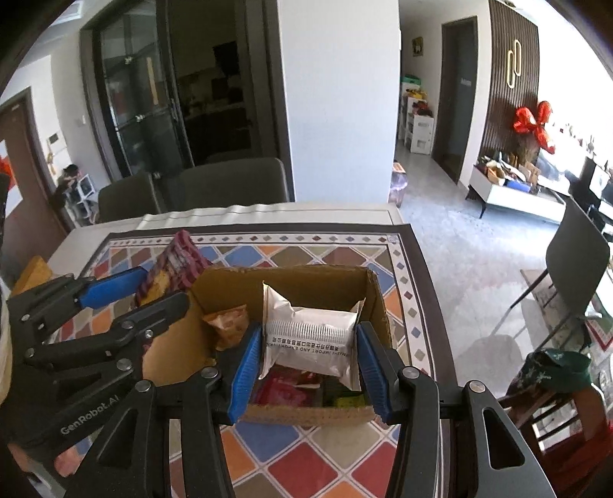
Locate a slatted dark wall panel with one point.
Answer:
[513, 77]

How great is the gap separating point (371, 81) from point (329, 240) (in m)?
1.005

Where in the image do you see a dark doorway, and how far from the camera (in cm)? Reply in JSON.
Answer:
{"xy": [456, 100], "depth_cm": 197.5}

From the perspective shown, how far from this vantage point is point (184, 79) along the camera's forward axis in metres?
2.353

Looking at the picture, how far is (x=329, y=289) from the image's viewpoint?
0.269 metres

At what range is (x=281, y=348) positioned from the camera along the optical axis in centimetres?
11.0

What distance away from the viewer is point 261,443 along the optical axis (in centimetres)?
24.0

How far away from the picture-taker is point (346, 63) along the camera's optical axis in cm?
85.2

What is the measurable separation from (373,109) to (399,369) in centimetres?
131.4

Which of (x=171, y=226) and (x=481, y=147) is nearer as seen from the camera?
(x=171, y=226)

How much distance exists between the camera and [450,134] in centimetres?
232.9

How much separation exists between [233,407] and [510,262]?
2.112 m

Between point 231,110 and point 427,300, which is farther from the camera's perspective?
point 231,110

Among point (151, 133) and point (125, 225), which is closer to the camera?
point (125, 225)

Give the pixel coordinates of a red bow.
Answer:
(535, 123)

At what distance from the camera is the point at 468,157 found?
1.891m

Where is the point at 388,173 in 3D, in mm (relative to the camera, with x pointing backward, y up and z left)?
(-1295, 547, -475)

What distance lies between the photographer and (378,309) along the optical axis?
223mm

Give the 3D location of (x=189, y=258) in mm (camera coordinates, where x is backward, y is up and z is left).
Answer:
(-137, 4, 77)

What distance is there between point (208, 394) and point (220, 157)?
3.241m

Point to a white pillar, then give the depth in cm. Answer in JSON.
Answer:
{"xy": [339, 100], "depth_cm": 100.6}

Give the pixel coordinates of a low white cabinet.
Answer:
[513, 199]
